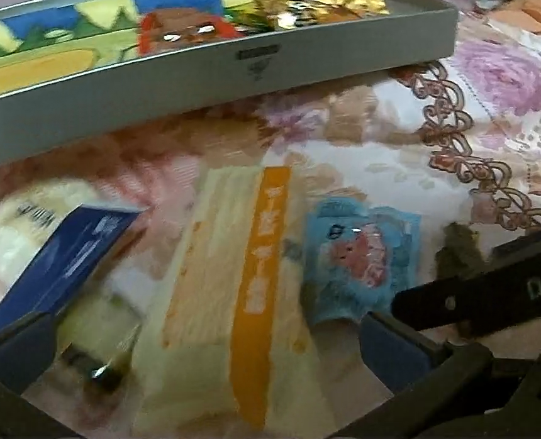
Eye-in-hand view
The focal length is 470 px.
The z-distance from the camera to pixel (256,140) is 30.1 cm.
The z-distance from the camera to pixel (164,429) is 17.1 cm.
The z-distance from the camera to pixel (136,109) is 22.4 cm.
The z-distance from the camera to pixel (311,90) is 29.6 cm.
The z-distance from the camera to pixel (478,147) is 34.2 cm.
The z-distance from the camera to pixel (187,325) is 16.4 cm.
